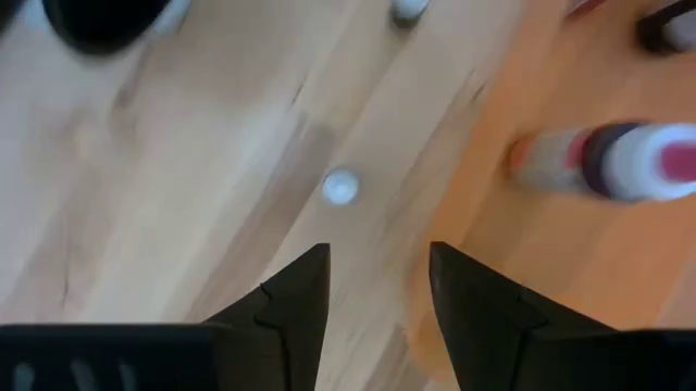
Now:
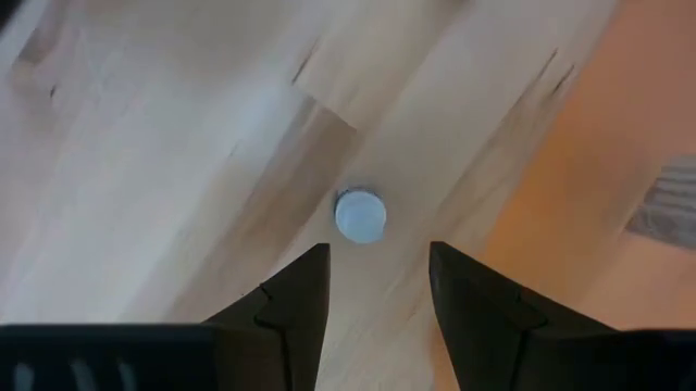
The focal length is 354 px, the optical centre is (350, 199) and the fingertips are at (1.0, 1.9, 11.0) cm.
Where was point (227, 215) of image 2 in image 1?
[250, 203]
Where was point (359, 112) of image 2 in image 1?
[338, 120]
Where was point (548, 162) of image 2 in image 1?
[477, 147]
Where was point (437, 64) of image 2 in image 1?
[390, 83]
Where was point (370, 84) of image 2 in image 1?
[344, 100]
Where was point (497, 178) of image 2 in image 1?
[439, 162]
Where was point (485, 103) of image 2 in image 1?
[426, 109]
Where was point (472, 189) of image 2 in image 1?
[419, 174]
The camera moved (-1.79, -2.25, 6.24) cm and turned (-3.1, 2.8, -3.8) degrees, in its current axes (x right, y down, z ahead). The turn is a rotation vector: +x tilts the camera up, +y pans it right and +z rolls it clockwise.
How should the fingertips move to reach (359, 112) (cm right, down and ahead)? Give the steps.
Match in image 1: (338, 120)
Lens distortion: small
Without the rotation = (338, 120) rotated by (3.1, -2.8, 3.8) degrees = (326, 98)
Parallax in x = 326 - 359 = -33 px
Pixels from centre = 326 - 350 = -24 px
Depth = (focal length * move right - pixels from centre * move ahead) / parallax = (354 * (-1.79) - (-24) * 6.24) / (-33) = (-633.66 - (-149.76)) / (-33) = -483.9 / (-33) = 14.7 cm
Right of the camera = (x - centre x) * depth / focal length = (359 - 350) * 14.7 / 354 = 0.4 cm
Down from the camera = (y - centre y) * depth / focal length = (112 - 199) * 14.7 / 354 = -3.6 cm
Offset = (right, down, depth) - fingertips = (0.4, -3.6, 14.7) - (1.0, 1.9, 11.0) = (-0.6, -5.5, 3.7) cm
Between the fingers? no
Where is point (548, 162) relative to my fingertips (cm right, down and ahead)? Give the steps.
Match in image 1: (477, 147)
Lens distortion: small
Without the rotation = (477, 147) rotated by (3.1, -2.8, 3.8) degrees = (463, 136)
Parallax in x = 463 - 548 = -85 px
Pixels from centre = 463 - 350 = 113 px
Depth = (focal length * move right - pixels from centre * move ahead) / parallax = (354 * (-1.79) - 113 * 6.24) / (-85) = (-633.66 - 705.12) / (-85) = -1338.78 / (-85) = 15.8 cm
Right of the camera = (x - centre x) * depth / focal length = (548 - 350) * 15.8 / 354 = 8.8 cm
Down from the camera = (y - centre y) * depth / focal length = (162 - 199) * 15.8 / 354 = -1.7 cm
Offset = (right, down, depth) - fingertips = (8.8, -1.7, 15.8) - (1.0, 1.9, 11.0) = (7.8, -3.6, 4.8) cm
Between the fingers? no
